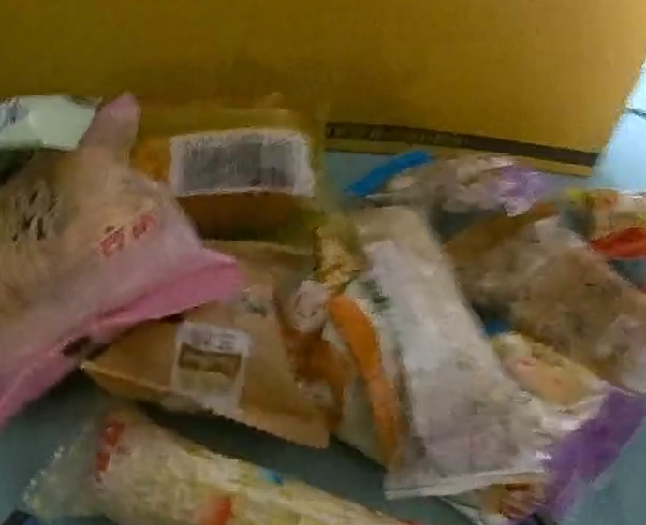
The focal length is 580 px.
[request] Looking at this photo, what's the depth of the surface at (457, 352)?
[reply] 15.9 cm
[request] Looking at this photo, what's the depth of the surface at (177, 313)?
[reply] 14.5 cm
[request] Looking at this photo, what's the depth of the surface at (253, 376)?
[reply] 14.7 cm
